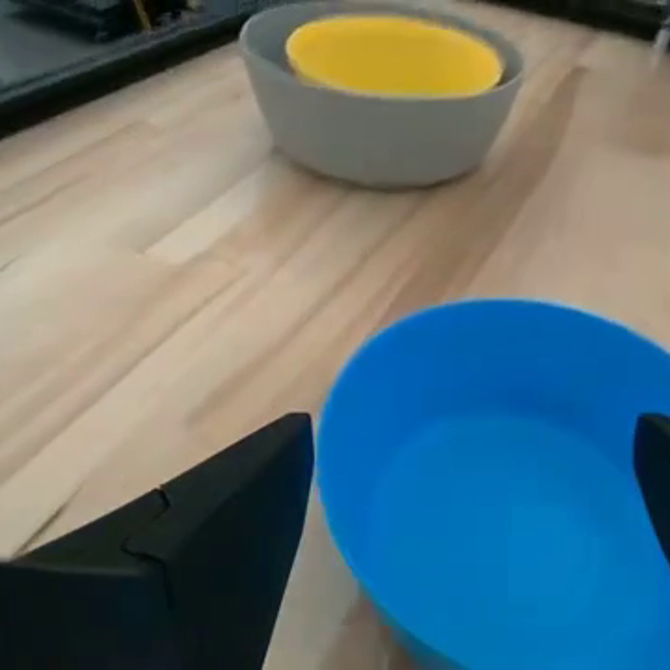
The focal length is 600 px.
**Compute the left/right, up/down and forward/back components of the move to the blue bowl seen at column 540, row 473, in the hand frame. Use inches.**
1.2 in to the right, 2.3 in down and 3.2 in forward in the gripper frame.

